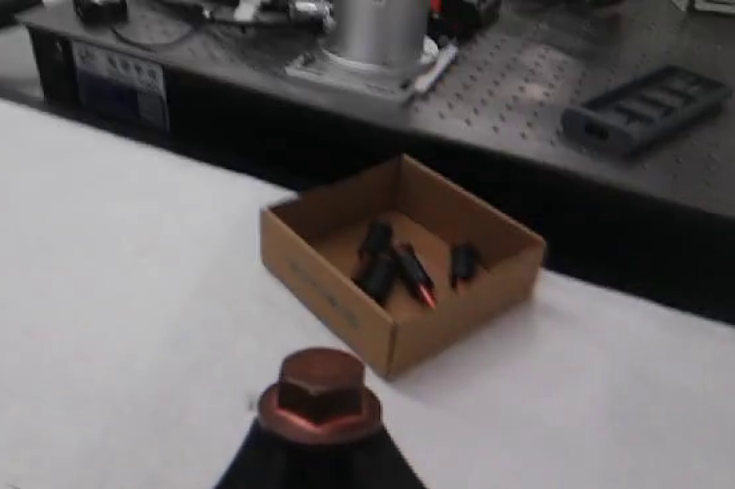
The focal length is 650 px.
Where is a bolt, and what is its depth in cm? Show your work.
Location: (322, 380)
Endpoints: (278, 387), (363, 387)
Span in the image = 363 - 278 = 85 px
True span ≈ 1.4 cm
Distance = focal length · true span / span in the image = 650 · 1.4 / 85 = 10.7 cm
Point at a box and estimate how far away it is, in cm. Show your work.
Location: (428, 219)
Endpoints: (331, 185), (479, 324)
Span in the image = √((479 - 331)² + (324 - 185)²) = 203 px
True span ≈ 15.7 cm
Distance = focal length · true span / span in the image = 650 · 15.7 / 203 = 50.3 cm
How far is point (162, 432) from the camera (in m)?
0.384
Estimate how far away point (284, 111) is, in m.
0.611
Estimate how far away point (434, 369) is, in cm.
43.3
